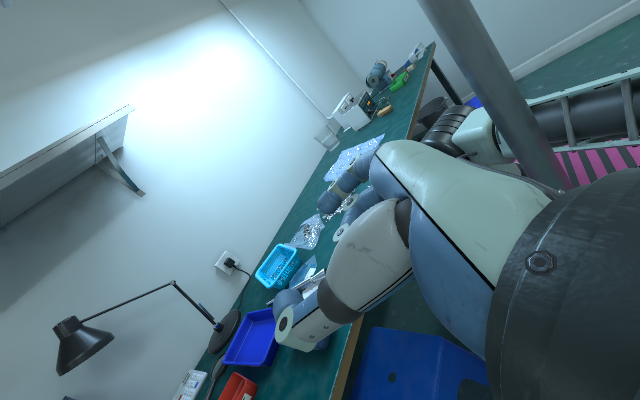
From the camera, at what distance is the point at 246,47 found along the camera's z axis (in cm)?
171.1

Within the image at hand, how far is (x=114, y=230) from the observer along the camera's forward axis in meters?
0.98

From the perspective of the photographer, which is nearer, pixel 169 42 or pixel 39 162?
pixel 39 162

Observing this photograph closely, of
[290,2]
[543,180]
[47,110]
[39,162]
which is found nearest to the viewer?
[543,180]

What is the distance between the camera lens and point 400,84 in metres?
1.54

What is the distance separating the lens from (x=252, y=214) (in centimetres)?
136.2

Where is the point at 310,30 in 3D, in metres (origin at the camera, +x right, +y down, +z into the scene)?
(-0.083, -1.484, 2.267)

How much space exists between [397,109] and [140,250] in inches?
52.06

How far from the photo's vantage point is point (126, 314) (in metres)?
0.93

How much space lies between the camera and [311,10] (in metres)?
2.31

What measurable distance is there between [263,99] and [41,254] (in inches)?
50.53

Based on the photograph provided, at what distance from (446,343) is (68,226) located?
127.0cm

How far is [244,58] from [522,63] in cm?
210.7

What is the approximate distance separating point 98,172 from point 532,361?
1.32 m

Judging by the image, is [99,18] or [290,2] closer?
[99,18]

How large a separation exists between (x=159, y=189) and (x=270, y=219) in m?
0.54

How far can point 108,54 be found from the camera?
3.794ft

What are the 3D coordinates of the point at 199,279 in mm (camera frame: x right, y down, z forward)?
(-516, 340, 1108)

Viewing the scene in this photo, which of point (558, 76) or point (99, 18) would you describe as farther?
point (558, 76)

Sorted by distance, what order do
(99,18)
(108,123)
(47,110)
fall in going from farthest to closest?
(99,18) → (47,110) → (108,123)

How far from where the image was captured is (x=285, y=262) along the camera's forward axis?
3.388 feet

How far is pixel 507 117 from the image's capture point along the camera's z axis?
0.26m

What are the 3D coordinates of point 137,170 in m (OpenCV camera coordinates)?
(-0.766, -0.124, 1.087)
